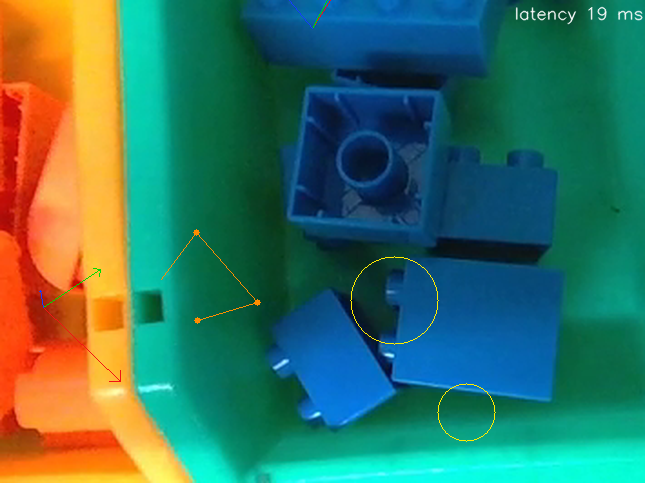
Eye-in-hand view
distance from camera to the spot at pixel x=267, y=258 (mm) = 193
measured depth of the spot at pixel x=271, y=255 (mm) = 197
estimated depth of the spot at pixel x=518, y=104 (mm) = 207
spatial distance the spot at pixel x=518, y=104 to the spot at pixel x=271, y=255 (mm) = 84
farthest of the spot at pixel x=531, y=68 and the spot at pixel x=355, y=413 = spot at pixel x=531, y=68
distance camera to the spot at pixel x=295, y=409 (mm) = 192
